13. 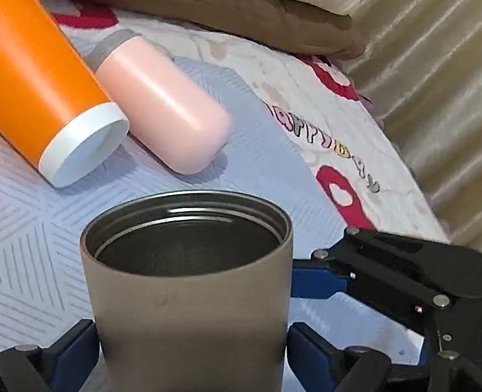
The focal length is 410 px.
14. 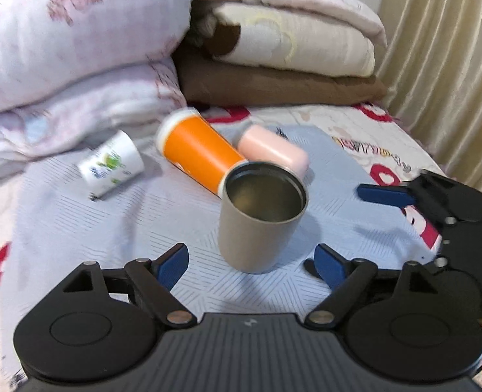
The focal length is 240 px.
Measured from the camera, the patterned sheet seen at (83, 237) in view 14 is 9.9 in away.
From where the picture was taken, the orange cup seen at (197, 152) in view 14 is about 12.0 in away.
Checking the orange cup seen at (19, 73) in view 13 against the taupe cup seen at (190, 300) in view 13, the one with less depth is the taupe cup.
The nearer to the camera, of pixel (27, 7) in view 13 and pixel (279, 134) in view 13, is pixel (27, 7) in view 13.
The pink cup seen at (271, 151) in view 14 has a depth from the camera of 13.3 in.
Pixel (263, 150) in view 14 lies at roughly 13.5 in from the camera.
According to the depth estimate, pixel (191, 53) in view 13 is 18.8 in from the camera.
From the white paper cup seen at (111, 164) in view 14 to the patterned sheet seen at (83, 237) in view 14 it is 3.9 in.
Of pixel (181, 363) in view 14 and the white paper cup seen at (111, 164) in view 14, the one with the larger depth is the white paper cup seen at (111, 164) in view 14.
